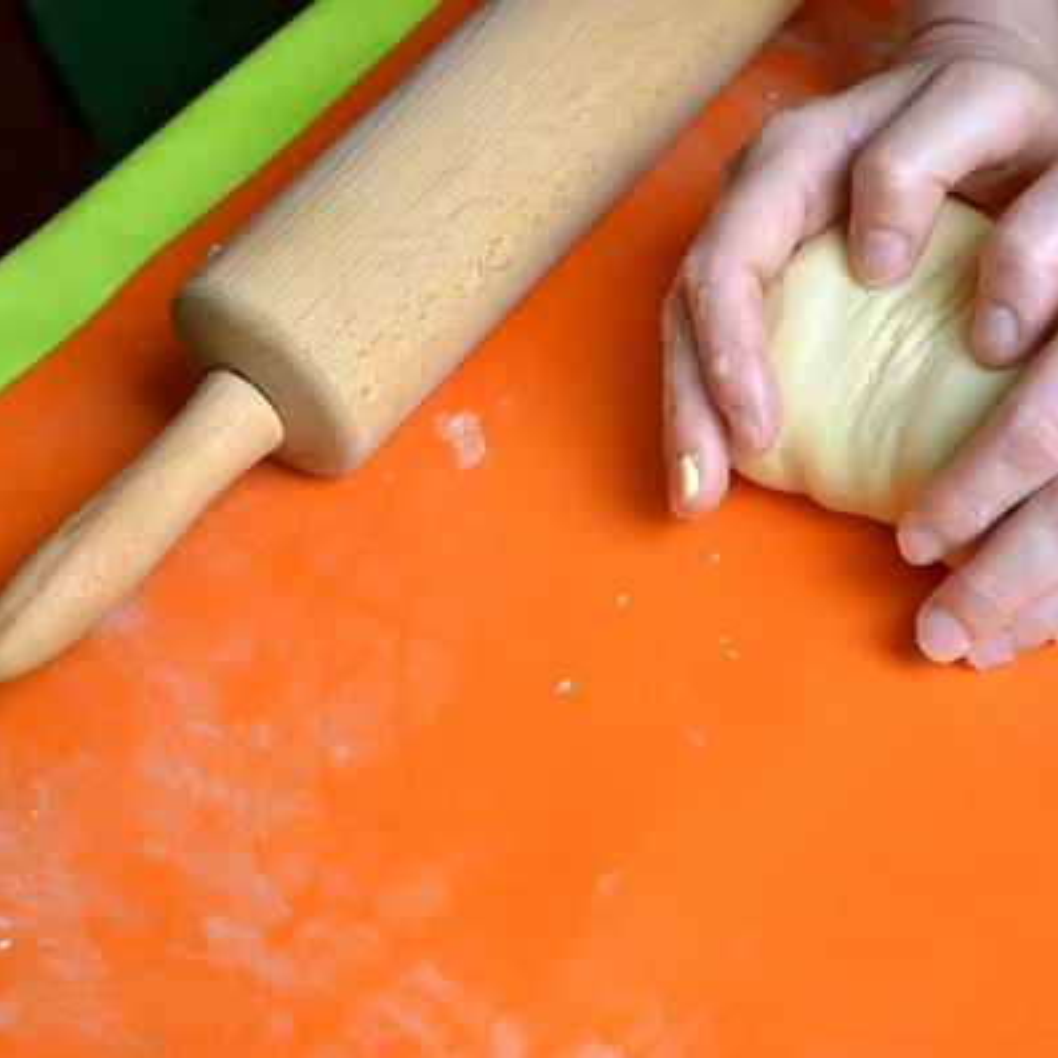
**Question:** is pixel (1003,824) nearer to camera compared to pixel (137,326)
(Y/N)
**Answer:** Y.

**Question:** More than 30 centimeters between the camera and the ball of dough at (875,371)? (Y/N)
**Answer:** Y.

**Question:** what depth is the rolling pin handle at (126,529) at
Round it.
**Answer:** Approx. 58 centimeters.

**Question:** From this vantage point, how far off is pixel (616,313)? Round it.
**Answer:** Approx. 67 centimeters.

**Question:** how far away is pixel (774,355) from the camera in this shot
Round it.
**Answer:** Approx. 60 centimeters.

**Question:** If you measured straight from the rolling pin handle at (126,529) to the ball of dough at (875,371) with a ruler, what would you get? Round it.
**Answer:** Approx. 19 centimeters.

